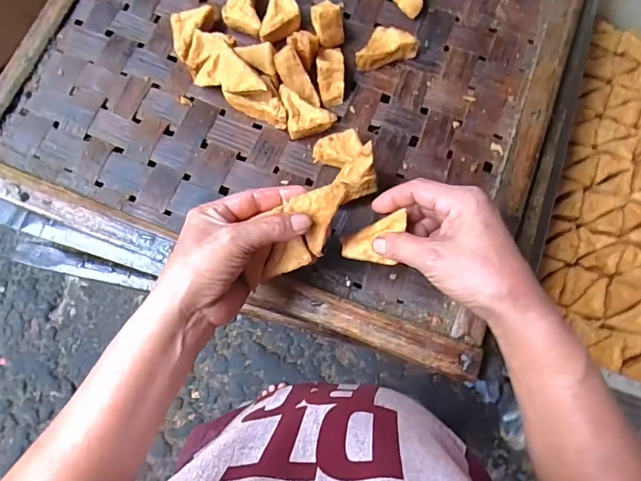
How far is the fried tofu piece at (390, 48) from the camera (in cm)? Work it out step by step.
Edges: (354, 58), (418, 40)
True span ≈ 7.5 cm
Apparent span = √((418 - 354)² + (58 - 40)²) = 66 px
Focal length ≈ 450 px
Depth = focal length × true span / apparent span = 450 × 7.5 / 66 = 51.1 cm
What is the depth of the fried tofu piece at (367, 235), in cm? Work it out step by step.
Edges: (341, 256), (406, 209)
True span ≈ 7.0 cm
Apparent span = √((406 - 341)² + (256 - 209)²) = 80 px
Depth = focal length × true span / apparent span = 450 × 7.0 / 80 = 39.4 cm
